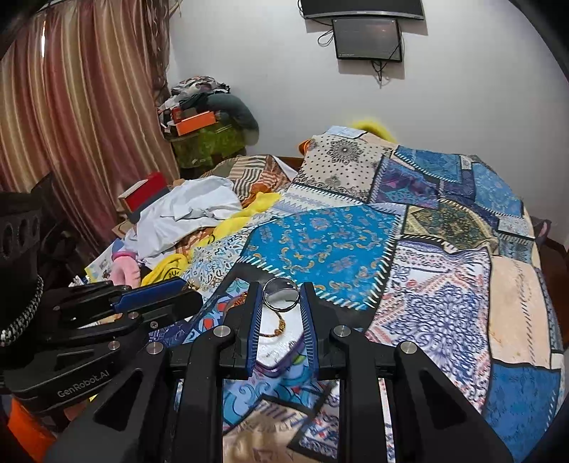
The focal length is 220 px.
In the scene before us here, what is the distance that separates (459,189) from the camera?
1.565 ft

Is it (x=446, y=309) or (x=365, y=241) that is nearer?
(x=446, y=309)

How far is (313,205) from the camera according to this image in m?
0.567

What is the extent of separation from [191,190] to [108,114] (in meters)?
1.226

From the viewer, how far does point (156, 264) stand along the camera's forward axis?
59.4 cm

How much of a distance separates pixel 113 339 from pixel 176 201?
803mm

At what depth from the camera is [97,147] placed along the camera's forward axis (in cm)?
112.2

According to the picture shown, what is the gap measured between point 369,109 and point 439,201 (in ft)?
3.472

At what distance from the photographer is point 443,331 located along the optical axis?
157 millimetres

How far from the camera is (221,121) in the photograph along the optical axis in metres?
1.417

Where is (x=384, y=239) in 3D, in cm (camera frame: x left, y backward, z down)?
(-17.2, -32.3, 0.6)

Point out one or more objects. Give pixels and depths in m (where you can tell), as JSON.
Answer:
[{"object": "silver ring", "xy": [281, 295]}, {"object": "curtain", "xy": [71, 124]}, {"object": "patchwork blue bedspread", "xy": [326, 246], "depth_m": 0.335}]

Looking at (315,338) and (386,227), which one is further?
(386,227)

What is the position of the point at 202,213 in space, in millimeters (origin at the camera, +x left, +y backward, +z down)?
(265, -744, -77)

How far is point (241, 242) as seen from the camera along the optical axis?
36.5cm

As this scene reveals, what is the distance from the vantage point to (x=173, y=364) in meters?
0.062

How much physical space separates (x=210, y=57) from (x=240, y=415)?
211.4 centimetres

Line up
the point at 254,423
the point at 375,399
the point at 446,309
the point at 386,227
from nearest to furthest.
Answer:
the point at 375,399 < the point at 254,423 < the point at 446,309 < the point at 386,227
